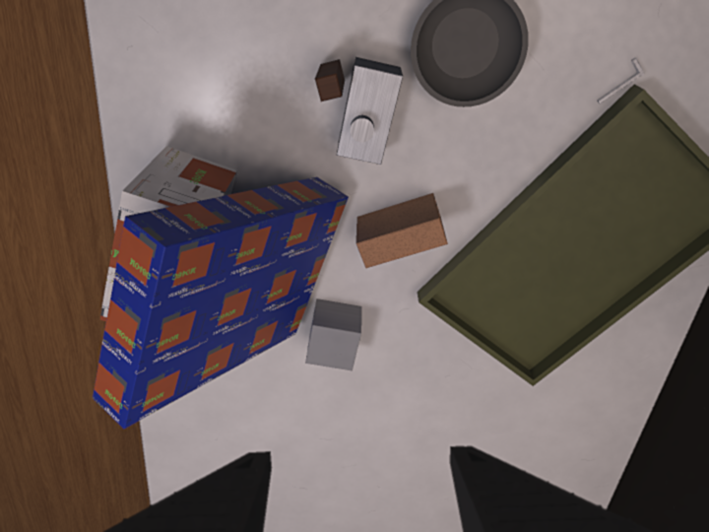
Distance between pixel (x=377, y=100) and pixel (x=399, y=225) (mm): 101
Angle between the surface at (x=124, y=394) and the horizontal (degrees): 33
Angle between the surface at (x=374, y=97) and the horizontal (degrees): 0
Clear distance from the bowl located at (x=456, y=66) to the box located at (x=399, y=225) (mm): 81
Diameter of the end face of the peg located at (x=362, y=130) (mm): 18
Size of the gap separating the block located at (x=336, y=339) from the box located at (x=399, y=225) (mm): 72
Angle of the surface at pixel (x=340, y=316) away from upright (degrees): 0
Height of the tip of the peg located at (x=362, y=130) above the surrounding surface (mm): 10
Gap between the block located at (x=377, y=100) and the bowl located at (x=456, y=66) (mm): 9
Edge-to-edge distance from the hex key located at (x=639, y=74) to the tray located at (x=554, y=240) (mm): 3
